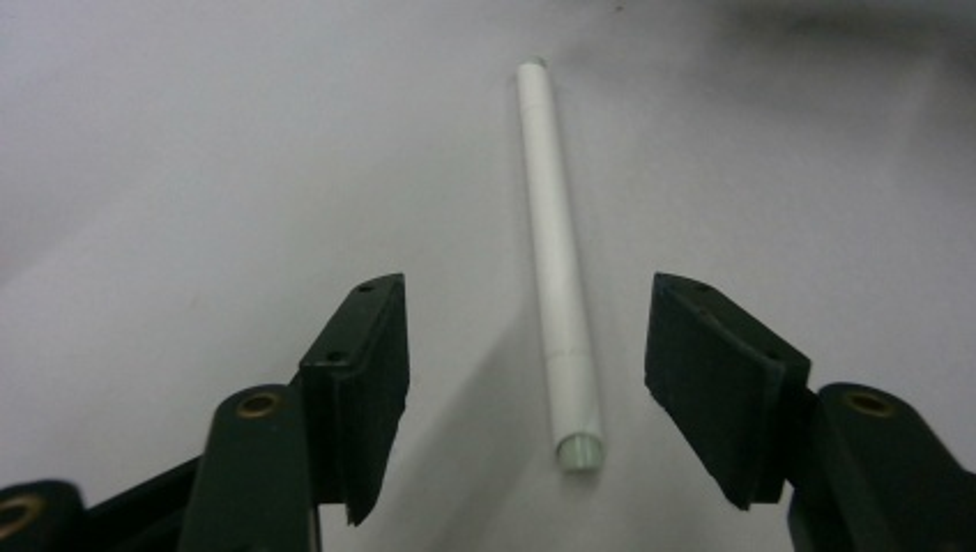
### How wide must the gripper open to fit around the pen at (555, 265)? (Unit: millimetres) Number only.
13

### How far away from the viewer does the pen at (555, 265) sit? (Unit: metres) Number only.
0.152

